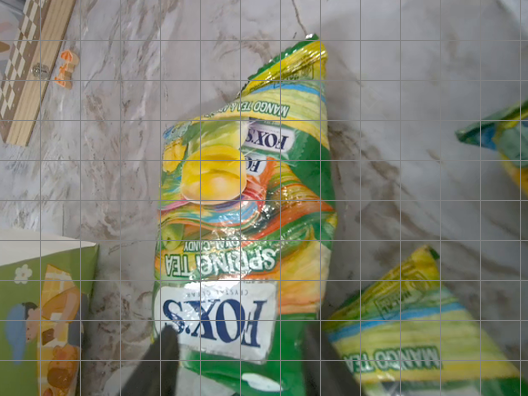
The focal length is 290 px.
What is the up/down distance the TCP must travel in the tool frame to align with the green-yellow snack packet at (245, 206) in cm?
Up: 0.8 cm

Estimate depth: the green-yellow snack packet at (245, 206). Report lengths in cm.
14.8 cm

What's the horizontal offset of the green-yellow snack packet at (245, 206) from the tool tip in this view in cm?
Right: 0.4 cm

